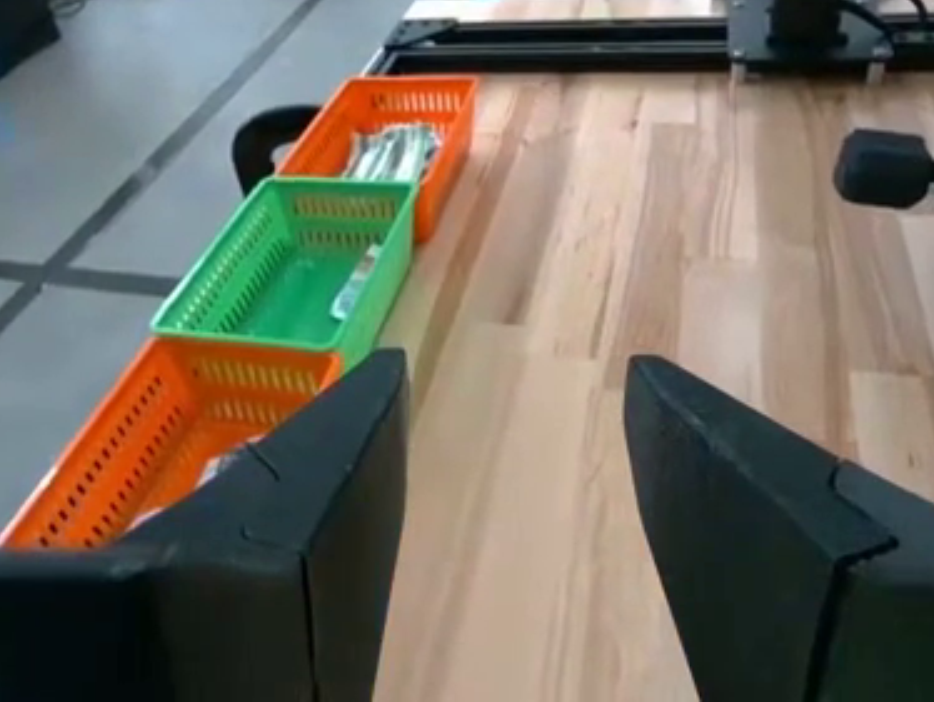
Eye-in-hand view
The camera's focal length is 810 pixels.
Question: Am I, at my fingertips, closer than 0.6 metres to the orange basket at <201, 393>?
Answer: yep

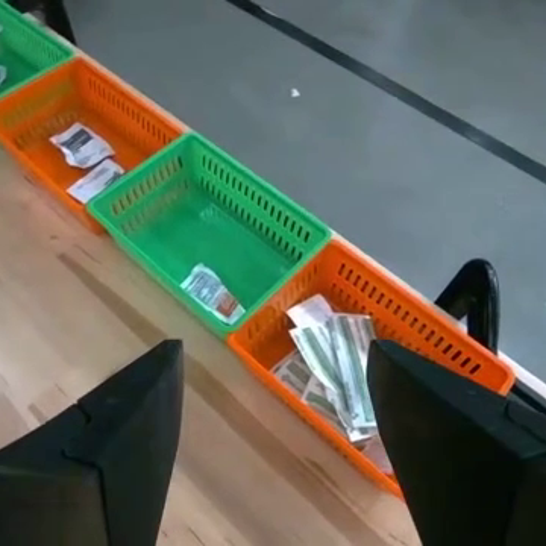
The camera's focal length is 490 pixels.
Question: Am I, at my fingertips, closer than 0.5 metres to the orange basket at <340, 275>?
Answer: yep

